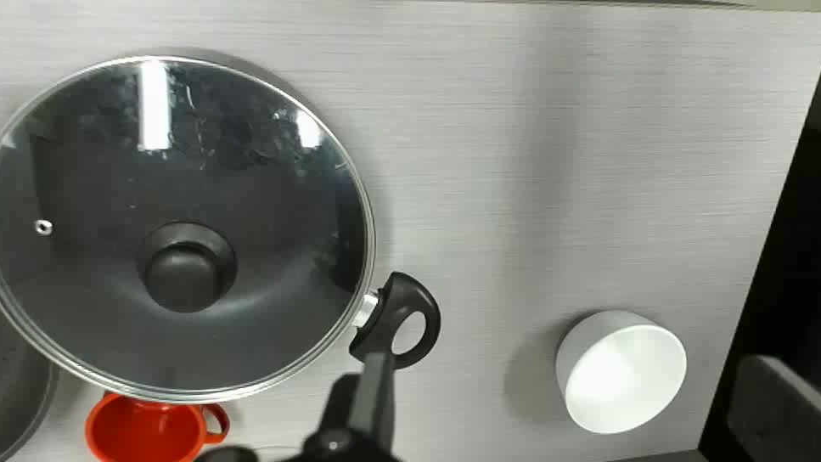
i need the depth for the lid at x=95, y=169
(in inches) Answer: Estimated at 14.7 in.
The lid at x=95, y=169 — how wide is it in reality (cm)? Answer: Somewhere near 25.4 cm.
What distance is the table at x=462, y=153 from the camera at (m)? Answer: About 0.548 m.
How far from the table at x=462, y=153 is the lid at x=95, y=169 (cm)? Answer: approx 28.9 cm
